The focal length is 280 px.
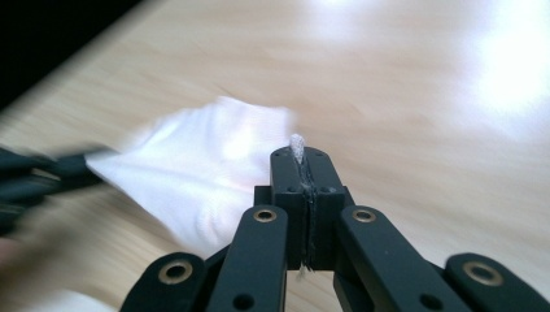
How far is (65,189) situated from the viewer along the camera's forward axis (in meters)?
0.19

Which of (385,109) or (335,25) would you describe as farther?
(335,25)

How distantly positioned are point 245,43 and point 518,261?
0.957 ft

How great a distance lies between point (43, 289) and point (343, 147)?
22.3 cm

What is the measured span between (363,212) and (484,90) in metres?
0.18

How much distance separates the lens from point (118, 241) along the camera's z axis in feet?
0.64

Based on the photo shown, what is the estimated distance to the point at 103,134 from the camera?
0.917ft

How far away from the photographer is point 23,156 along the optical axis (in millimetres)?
179

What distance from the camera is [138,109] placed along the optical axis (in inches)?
11.40

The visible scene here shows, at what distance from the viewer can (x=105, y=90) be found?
334mm

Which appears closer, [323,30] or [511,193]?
[511,193]

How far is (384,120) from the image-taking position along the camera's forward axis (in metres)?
0.20

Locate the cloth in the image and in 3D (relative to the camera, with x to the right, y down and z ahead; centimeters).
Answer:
(214,168), at (-4.0, 0.8, 18.8)

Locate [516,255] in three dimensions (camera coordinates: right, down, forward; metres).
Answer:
(0.113, 0.047, 0.131)

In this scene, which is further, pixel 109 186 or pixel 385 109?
pixel 109 186

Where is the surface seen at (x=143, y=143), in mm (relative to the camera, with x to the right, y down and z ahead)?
(-112, -10, 240)

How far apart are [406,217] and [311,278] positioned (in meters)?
0.06

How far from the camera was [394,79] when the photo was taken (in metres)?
0.22
